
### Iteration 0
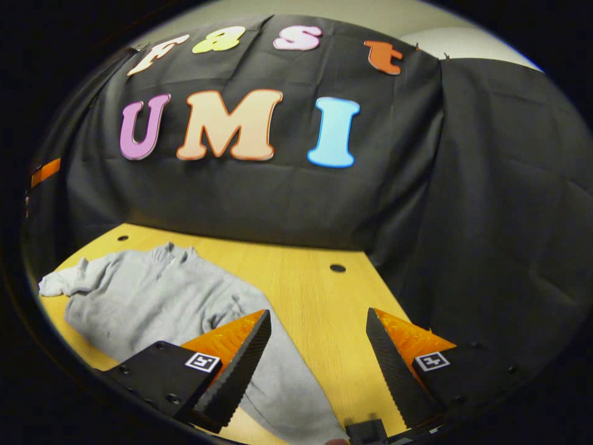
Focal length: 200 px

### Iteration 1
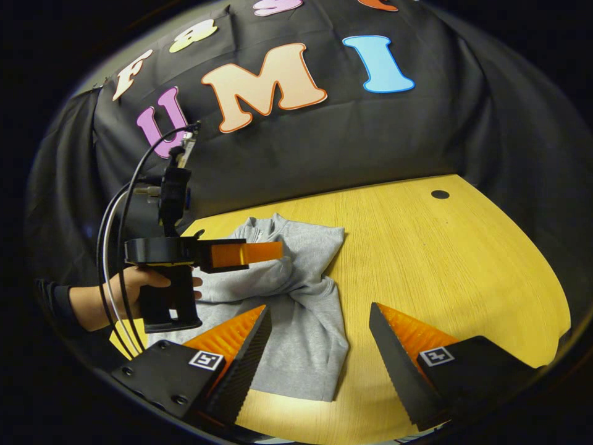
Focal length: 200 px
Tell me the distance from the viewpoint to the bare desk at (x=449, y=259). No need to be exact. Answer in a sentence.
Seen from the camera, the bare desk at (x=449, y=259) lies at a depth of 27 cm.
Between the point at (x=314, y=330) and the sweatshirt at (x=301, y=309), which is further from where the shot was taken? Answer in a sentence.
Depth comparison of the sweatshirt at (x=301, y=309) and the point at (x=314, y=330): the farther is the sweatshirt at (x=301, y=309).
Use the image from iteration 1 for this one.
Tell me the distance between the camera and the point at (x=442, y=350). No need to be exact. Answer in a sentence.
The point at (x=442, y=350) appears at a camera distance of 6 cm.
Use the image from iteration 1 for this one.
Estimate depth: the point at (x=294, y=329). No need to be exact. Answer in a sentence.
Measured from the camera, the point at (x=294, y=329) is 26 cm away.
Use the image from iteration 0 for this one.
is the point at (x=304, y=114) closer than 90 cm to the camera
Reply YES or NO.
YES
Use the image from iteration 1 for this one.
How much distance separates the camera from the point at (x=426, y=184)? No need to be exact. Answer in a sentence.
The distance between the lens and the point at (x=426, y=184) is 52 cm.
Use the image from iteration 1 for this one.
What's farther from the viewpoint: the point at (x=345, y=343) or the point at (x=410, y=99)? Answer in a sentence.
Of the point at (x=345, y=343) and the point at (x=410, y=99), the one farther from the camera is the point at (x=410, y=99).
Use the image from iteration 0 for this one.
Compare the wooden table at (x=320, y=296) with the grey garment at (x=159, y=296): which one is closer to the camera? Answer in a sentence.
When the wooden table at (x=320, y=296) and the grey garment at (x=159, y=296) are compared by distance to the camera, the closer is the grey garment.
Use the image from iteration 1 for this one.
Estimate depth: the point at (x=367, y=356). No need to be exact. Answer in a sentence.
Seen from the camera, the point at (x=367, y=356) lies at a depth of 19 cm.
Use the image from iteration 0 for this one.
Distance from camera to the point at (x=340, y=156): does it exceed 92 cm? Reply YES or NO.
NO
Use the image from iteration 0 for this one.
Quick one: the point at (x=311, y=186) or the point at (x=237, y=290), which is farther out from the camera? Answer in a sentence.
Comparing the point at (x=237, y=290) with the point at (x=311, y=186), the object at greater depth is the point at (x=311, y=186).
